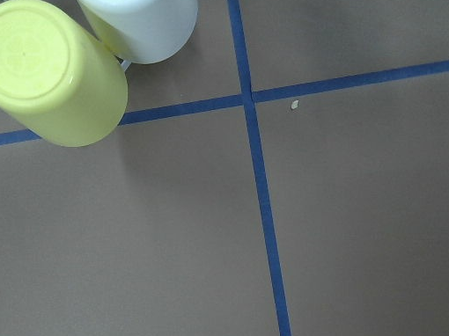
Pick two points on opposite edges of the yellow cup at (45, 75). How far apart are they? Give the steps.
Real size ≈ 5.7 cm
Endpoints: (14, 117), (82, 28)
Apparent size = √((82 − 14)² + (117 − 28)²) = 112 px
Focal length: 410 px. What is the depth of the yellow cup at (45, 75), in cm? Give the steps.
Depth = focal length × real size ÷ apparent size = 410 × 5.7 ÷ 112 = 20.9 cm
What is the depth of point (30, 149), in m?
0.36
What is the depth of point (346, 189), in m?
0.36
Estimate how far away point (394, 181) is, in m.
0.36
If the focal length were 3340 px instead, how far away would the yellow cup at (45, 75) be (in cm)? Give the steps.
Depth = focal length × real size ÷ apparent size = 3340 × 5.7 ÷ 112 = 170.0 cm
